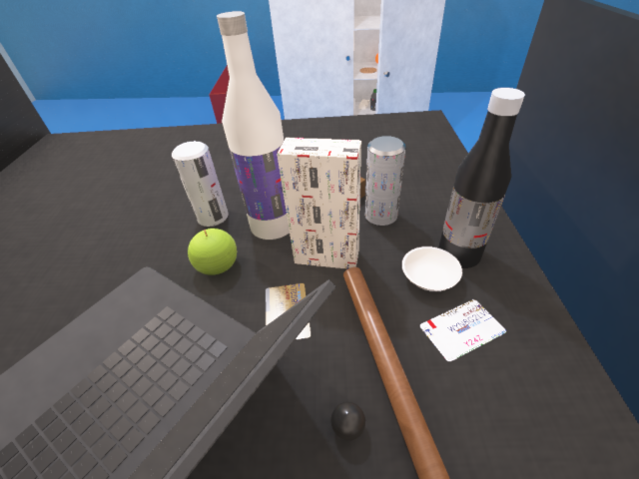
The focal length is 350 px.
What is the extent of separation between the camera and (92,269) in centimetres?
53.0

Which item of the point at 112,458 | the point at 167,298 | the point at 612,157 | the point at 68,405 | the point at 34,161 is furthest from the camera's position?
the point at 34,161

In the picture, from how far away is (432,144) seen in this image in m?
0.74

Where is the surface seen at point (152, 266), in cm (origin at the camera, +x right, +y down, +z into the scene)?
(-25.4, 4.2, 52.7)

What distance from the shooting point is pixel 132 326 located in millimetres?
436

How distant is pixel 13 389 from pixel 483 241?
583 mm

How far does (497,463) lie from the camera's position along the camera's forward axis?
0.32 m

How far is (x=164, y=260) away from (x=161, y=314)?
11.6 centimetres

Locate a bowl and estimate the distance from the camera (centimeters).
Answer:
(431, 268), 48.5 centimeters

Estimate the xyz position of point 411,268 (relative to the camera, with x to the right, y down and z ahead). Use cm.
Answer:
(12.9, 4.1, 48.3)

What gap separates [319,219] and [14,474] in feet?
1.29

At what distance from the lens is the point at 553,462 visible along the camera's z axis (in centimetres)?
31.5

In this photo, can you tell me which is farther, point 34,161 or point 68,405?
point 34,161

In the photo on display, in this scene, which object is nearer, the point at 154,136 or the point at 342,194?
the point at 342,194

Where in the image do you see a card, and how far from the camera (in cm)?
[462,329], 41.7 cm

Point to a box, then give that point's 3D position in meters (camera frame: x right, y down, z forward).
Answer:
(321, 200), at (0.003, -0.048, 0.422)

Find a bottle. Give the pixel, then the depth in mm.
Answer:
[253,133], 432 mm

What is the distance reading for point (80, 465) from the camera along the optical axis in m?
0.33

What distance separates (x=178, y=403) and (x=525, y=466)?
0.34 m

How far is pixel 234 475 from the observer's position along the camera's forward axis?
322 mm

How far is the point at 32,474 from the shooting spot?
12.66 inches
